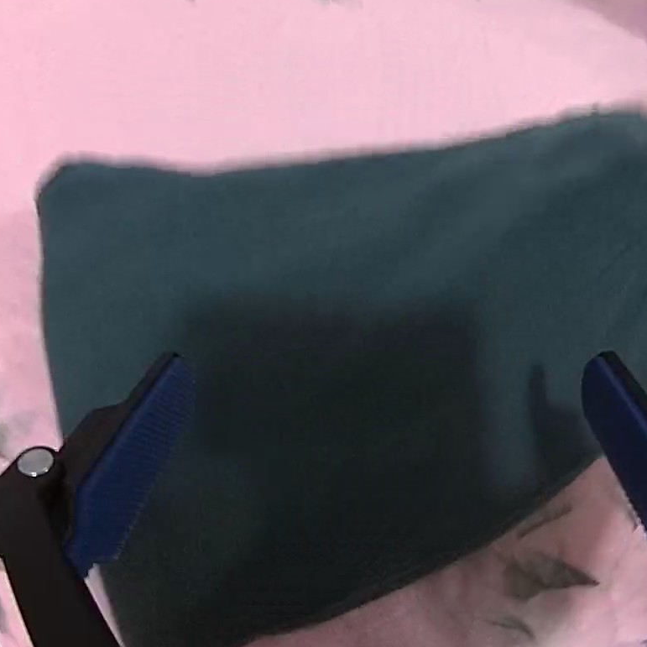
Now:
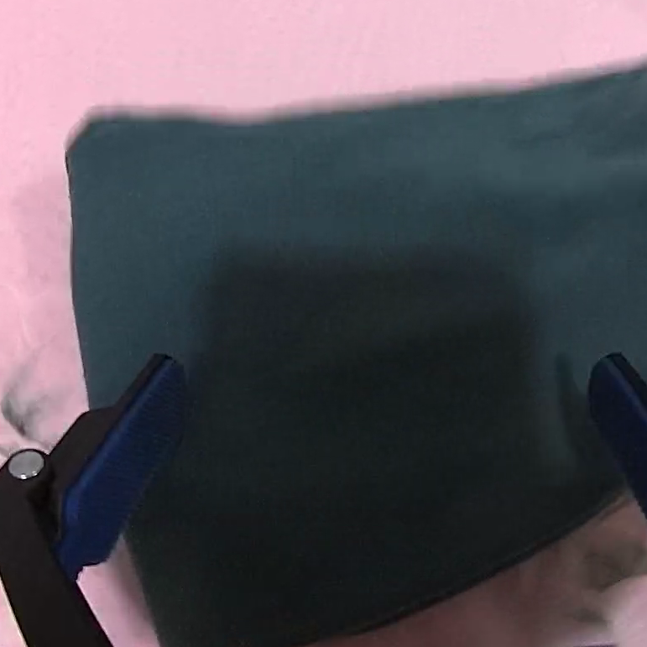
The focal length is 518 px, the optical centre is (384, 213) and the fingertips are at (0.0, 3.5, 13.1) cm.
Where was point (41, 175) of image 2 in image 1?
[11, 214]
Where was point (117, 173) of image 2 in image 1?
[85, 217]
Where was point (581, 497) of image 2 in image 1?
[520, 499]
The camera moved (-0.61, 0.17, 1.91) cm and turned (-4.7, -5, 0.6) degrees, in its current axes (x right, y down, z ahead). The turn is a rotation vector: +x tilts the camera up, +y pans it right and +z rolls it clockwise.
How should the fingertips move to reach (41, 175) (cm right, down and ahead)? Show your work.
Same point in image 1: (11, 214)
Lens distortion: too large to triangulate
Depth by eye: about 19.2 cm
Right of the camera: about -15.2 cm
Down from the camera: about -1.7 cm
Offset = (right, down, depth) - fingertips = (-15.2, -1.7, 19.2) - (0.0, 3.5, 13.1) = (-15.2, -5.2, 6.1) cm
If I closed now, would that point be between the fingertips? no
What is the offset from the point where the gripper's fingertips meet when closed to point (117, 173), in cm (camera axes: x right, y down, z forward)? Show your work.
Same point in image 1: (85, 217)
Lens distortion: too large to triangulate
Depth by eye: about 16.1 cm
Right of the camera: about -9.2 cm
Down from the camera: about -1.4 cm
Offset = (right, down, depth) - fingertips = (-9.2, -1.4, 16.1) - (0.0, 3.5, 13.1) = (-9.2, -4.9, 3.0) cm
If I closed now, would that point be between the fingertips? no
